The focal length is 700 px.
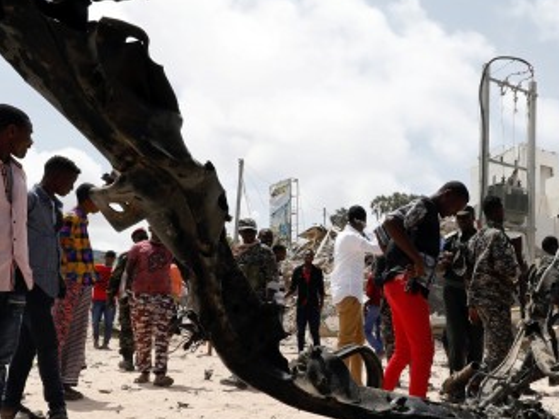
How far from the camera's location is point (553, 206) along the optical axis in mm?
42936

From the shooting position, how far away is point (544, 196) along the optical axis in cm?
4132

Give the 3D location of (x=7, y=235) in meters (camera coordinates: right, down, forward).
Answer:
(-1.49, 0.15, 3.99)

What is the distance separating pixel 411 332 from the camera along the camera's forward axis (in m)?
4.74

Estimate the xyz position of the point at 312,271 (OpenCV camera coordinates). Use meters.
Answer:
(0.48, 0.89, 10.00)

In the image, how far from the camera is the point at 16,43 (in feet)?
5.69

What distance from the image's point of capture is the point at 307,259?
10.0m

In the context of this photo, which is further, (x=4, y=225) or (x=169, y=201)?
(x=4, y=225)

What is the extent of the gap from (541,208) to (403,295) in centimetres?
3817

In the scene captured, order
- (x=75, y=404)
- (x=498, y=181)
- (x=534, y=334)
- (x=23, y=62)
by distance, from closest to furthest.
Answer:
(x=23, y=62), (x=534, y=334), (x=75, y=404), (x=498, y=181)

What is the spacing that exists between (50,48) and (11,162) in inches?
104

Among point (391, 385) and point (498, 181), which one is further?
point (498, 181)

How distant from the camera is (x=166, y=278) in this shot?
758 cm

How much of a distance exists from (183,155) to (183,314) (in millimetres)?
639

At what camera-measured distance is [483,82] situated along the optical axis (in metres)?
15.3

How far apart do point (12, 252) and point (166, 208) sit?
2408mm

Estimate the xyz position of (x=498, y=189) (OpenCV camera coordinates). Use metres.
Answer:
(4.81, -0.43, 15.10)

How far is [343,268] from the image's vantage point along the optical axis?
23.1 feet

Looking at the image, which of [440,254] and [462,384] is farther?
[440,254]

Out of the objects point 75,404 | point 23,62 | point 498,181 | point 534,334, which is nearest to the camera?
point 23,62

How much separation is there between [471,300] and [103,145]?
4.11 meters

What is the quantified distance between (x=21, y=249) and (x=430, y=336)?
8.71 feet

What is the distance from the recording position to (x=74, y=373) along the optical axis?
21.1 feet
